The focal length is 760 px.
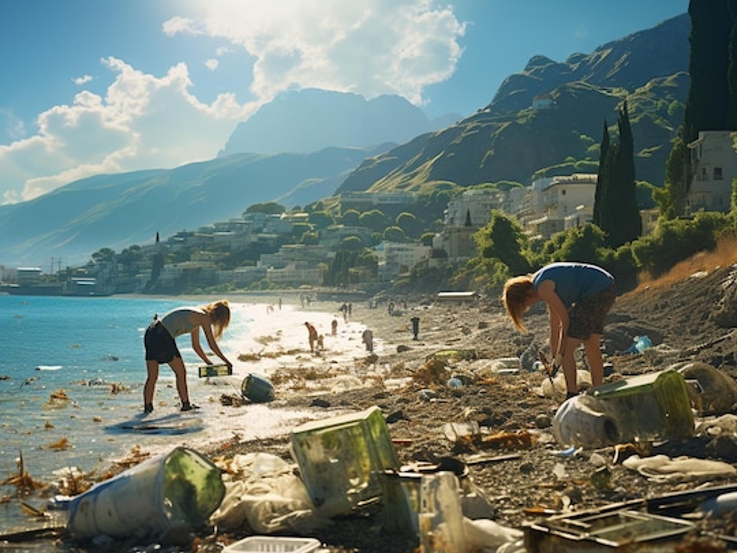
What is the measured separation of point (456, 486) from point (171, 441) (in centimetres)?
759

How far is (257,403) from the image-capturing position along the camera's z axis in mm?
15513

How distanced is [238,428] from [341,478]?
261 inches

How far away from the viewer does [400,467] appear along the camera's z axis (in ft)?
20.3

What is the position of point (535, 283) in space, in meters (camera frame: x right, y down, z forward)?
(1.88, 0.08, 8.59)

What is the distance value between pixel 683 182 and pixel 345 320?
31.8 m

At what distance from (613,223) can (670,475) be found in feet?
139

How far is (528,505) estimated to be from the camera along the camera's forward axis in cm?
565

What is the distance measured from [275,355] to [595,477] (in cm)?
2664

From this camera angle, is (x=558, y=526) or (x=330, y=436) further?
(x=330, y=436)

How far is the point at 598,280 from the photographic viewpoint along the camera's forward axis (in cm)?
861

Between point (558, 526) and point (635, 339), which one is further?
point (635, 339)

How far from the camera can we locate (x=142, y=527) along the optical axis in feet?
19.0

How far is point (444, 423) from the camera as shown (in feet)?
32.9

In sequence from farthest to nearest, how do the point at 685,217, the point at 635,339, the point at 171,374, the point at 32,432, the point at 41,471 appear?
the point at 685,217
the point at 171,374
the point at 635,339
the point at 32,432
the point at 41,471

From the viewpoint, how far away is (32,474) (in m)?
9.12

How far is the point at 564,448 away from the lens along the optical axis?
739 cm

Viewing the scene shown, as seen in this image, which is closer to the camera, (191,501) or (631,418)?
(191,501)

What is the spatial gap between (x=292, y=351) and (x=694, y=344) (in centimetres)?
2049

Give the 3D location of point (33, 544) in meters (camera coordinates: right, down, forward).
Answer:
(-2.73, 2.18, 6.12)

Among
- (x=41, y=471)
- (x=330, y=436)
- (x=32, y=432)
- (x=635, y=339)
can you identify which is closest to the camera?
(x=330, y=436)

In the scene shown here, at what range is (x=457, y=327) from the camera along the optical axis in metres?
41.9

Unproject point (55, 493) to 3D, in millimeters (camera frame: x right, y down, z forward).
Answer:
(-3338, 2313, 8012)
